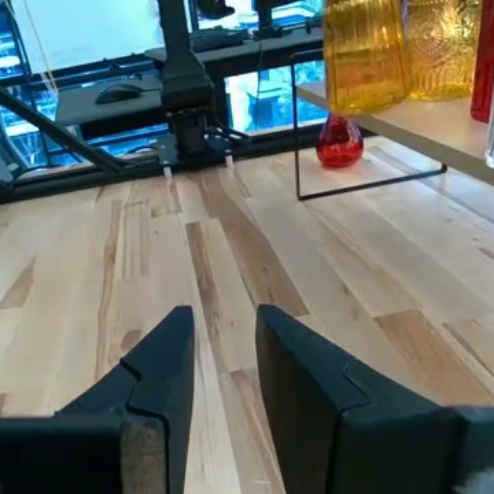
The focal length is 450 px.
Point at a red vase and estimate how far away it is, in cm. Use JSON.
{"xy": [340, 143], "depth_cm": 66.0}
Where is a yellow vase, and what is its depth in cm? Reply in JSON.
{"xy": [364, 39], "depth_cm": 34.2}
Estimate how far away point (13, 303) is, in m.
0.47
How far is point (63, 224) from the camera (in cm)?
65.2
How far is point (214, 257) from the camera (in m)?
0.49
